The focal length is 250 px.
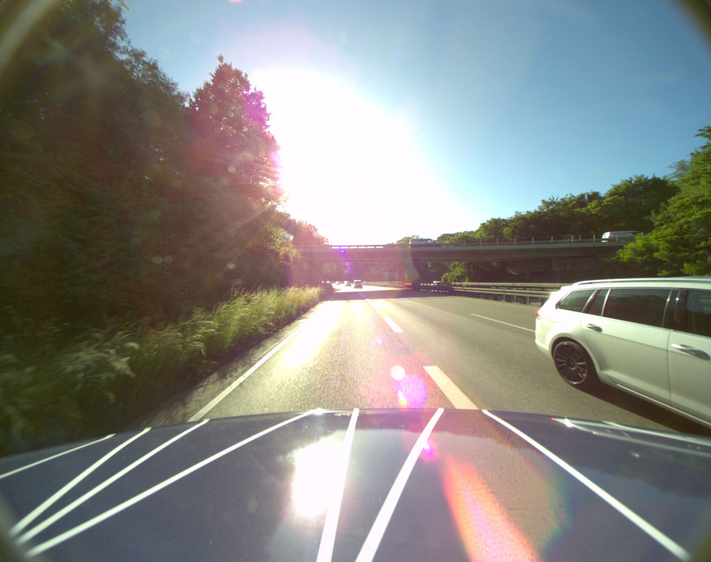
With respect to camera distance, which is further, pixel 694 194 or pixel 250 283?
pixel 694 194

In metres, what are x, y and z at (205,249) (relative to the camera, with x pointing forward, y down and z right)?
(11.24, -1.55, -6.80)

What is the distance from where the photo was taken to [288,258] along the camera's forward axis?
937 inches

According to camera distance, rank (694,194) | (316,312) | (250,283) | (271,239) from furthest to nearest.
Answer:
(694,194) > (271,239) > (250,283) > (316,312)

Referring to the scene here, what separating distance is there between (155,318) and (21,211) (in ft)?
11.6

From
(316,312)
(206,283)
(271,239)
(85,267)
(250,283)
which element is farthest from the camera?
(271,239)

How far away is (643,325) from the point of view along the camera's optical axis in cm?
335

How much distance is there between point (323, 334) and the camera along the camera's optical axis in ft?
26.5

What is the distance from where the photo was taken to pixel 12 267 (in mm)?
4594

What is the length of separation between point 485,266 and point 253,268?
55334 mm

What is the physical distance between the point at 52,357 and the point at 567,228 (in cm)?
6305

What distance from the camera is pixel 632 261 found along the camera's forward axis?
79.6ft

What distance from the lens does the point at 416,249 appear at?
117 feet

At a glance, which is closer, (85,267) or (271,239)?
(85,267)

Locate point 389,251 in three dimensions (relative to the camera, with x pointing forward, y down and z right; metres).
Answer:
(36.38, -4.73, 4.76)

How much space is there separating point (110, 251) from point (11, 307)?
225 centimetres

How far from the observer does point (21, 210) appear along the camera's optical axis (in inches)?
204

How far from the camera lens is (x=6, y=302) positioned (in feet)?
15.2

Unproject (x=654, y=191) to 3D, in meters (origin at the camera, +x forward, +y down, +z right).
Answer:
(43.10, -15.84, 51.30)

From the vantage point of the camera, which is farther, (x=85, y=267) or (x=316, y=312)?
(x=316, y=312)

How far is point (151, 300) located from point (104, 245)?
78.3 inches

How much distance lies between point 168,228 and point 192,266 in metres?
1.56

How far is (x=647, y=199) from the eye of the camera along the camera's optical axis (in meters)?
42.6
